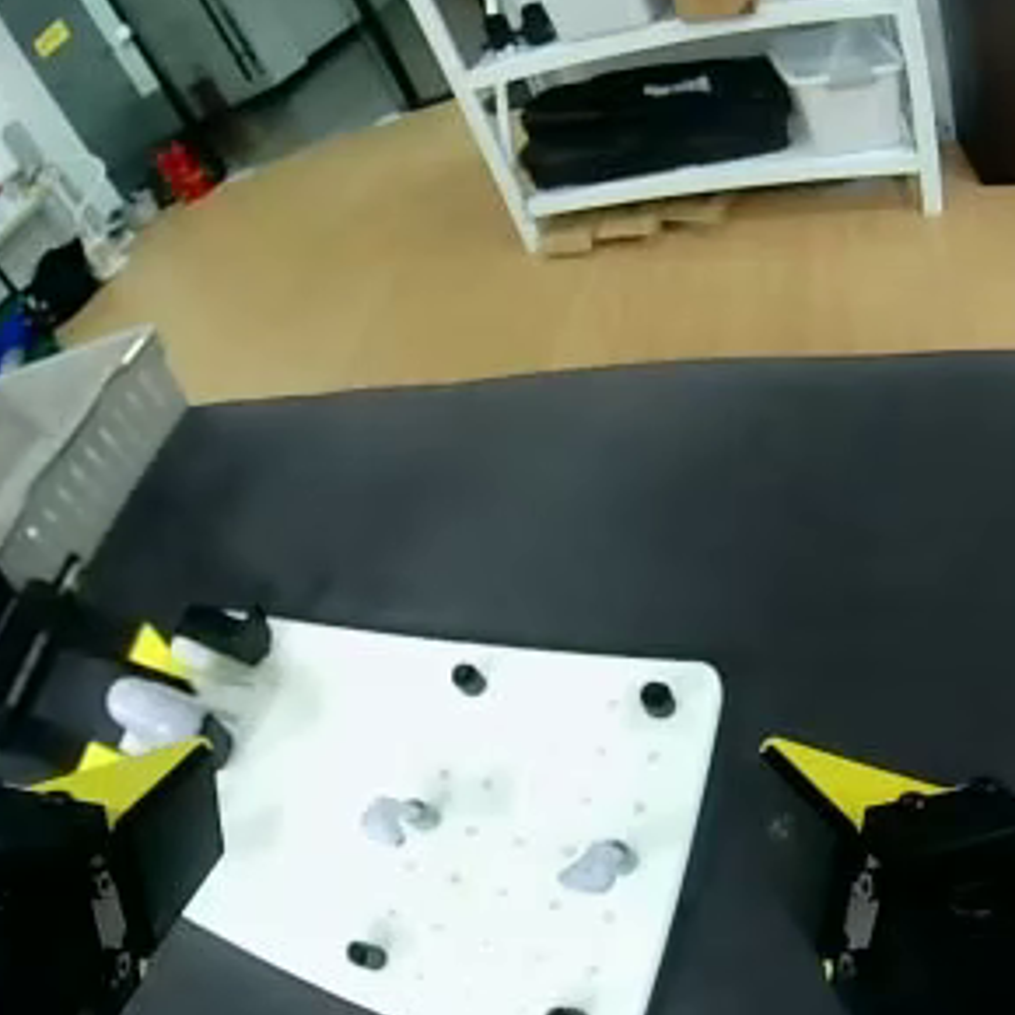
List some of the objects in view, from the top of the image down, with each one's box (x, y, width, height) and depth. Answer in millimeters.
white plastic storage box: [770, 28, 136, 126], 1485 mm
black bag: [522, 56, 269, 133], 1816 mm
white metal shelf: [525, 144, 395, 76], 1685 mm
black bag: [24, 242, 74, 90], 3731 mm
gray plastic part: [560, 840, 77, 56], 204 mm

